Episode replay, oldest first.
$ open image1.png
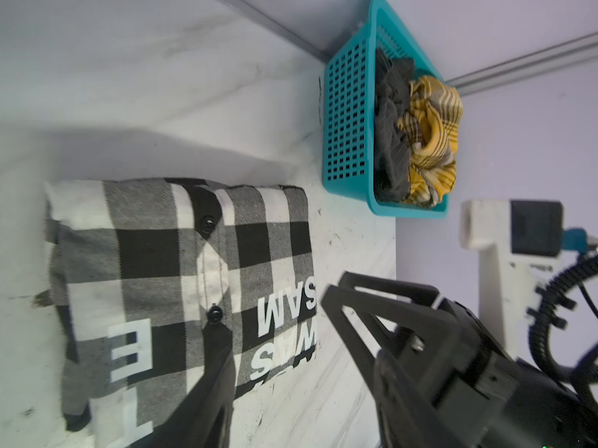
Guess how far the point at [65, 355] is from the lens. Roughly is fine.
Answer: approx. 20 centimeters
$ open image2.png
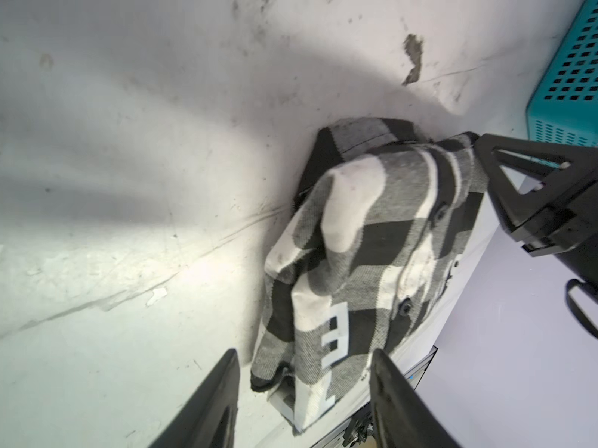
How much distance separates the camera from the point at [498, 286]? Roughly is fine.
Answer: approx. 62 centimeters
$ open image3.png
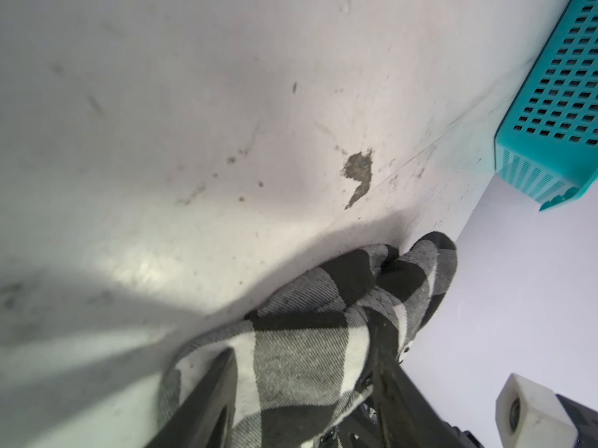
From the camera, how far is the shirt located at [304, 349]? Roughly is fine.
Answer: approx. 11 centimeters
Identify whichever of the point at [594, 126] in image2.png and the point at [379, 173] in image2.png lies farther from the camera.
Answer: the point at [594, 126] in image2.png
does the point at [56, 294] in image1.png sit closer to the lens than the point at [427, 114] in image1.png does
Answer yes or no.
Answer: yes
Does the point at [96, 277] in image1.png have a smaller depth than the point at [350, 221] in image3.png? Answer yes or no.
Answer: no
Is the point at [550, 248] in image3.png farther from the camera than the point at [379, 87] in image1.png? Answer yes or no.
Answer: yes
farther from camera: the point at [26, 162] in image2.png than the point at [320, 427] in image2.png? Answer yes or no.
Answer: no
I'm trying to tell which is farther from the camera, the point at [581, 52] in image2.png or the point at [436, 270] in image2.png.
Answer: the point at [581, 52] in image2.png
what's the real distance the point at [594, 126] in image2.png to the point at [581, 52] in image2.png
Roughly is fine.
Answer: approx. 10 centimeters
